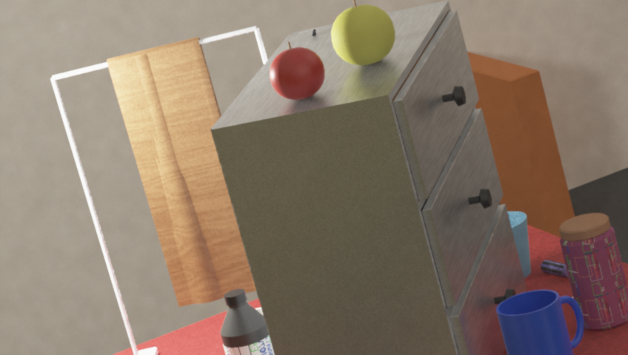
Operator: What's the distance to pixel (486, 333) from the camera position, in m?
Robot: Around 3.16 metres.
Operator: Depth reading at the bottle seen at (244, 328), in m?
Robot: Looks like 3.27 metres.
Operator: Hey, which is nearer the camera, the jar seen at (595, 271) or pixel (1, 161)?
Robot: The jar seen at (595, 271) is nearer the lens.
